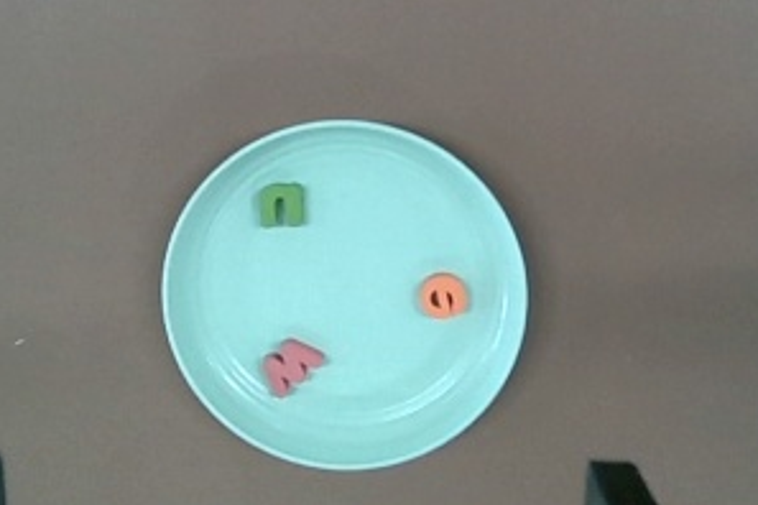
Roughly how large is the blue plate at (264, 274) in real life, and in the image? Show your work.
True size ≈ 19.8 cm
Edge pixels: (164, 294), (527, 294)
Size in pixels = 527 - 164 = 363 px
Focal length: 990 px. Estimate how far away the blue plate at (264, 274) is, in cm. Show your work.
Distance from the camera = focal length * true size / size in pixels = 990 * 19.8 / 363 = 54.0 cm
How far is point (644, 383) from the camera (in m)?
0.563
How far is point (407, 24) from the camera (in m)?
0.536
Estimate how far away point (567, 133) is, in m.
0.541
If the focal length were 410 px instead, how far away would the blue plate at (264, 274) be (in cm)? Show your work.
Distance from the camera = focal length * true size / size in pixels = 410 * 19.8 / 363 = 22.4 cm
